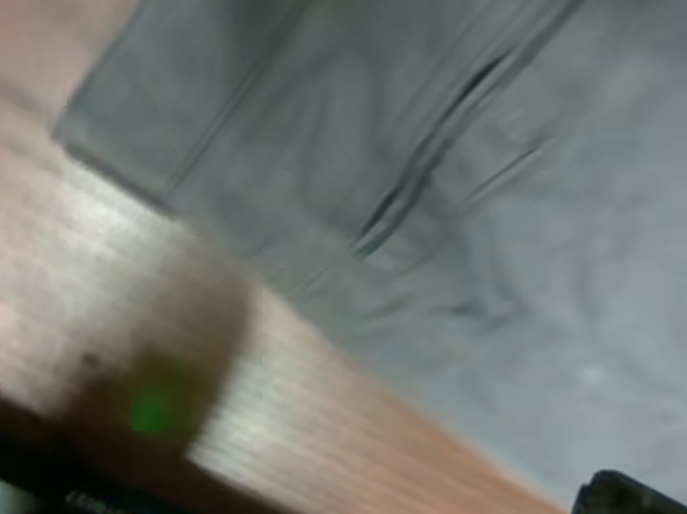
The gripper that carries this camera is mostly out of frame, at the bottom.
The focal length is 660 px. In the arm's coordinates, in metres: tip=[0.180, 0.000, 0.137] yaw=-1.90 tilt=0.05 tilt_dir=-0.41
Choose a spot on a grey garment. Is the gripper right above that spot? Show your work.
Grey garment: at (531, 126)
Going straight down, the gripper lands at: (264, 219)
Offset right in the picture ≈ 0.088 m
Offset up in the picture ≈ 0.029 m
Picture right, in the arm's axes = (cos(yaw), sin(yaw)) = (cos(-1.90), sin(-1.90)) = (-0.323, -0.946)
Picture up, in the arm's axes = (-sin(yaw), cos(yaw)) = (0.946, -0.323)
Move = offset right × picture right + offset up × picture up = 0.088 × (-0.323, -0.946) + 0.029 × (0.946, -0.323) = (-0.001, -0.093) m
Goal = tip + move = (0.180, 0.000) + (-0.001, -0.093) = (0.179, -0.093) m
Length of the move = √((-0.001)² + (-0.093)²) = 0.093 m
Lined up (within 0.02 m)? 0.093 ≥ 0.02, so no
